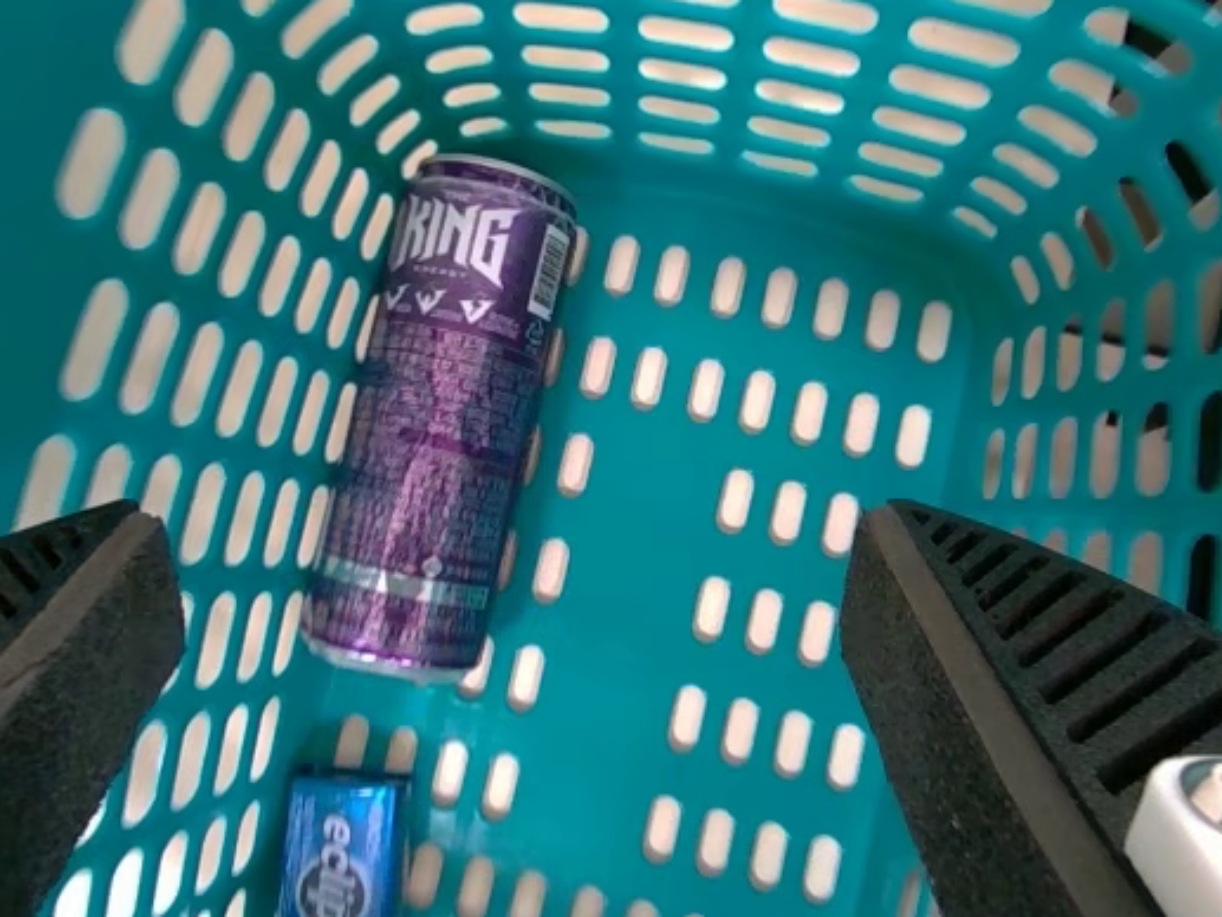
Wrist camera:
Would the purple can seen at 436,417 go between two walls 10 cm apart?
Yes.
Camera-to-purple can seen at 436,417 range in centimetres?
26.9 cm.
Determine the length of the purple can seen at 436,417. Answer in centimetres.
15.3 cm.
